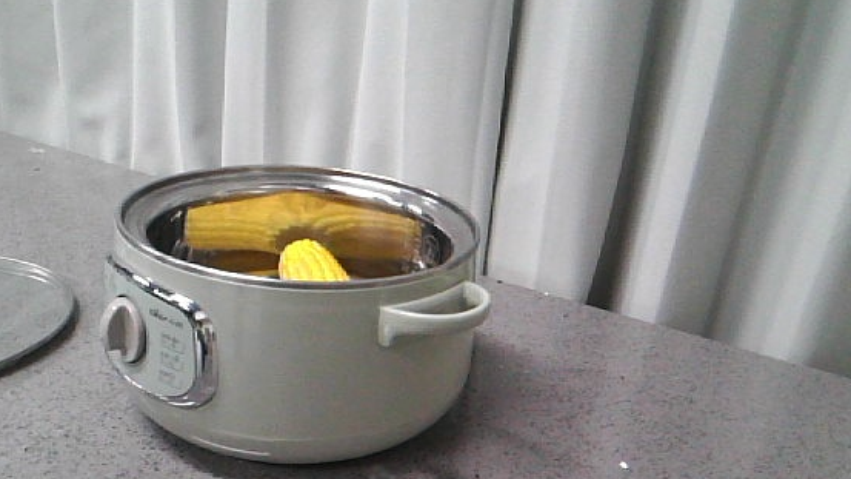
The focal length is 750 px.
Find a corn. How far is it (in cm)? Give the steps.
Position in the image: (305, 259)
Edge pixels: (279, 260), (336, 260)
Size in the image = 336 - 279 = 57 px
Actual size ~ 4.1 cm
Depth = focal length * actual size / size in the image = 750 * 4.1 / 57 = 53.9 cm
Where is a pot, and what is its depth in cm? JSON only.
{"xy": [257, 367], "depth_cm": 42.1}
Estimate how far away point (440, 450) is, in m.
0.509
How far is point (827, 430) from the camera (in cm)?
57.9
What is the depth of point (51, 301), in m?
0.655
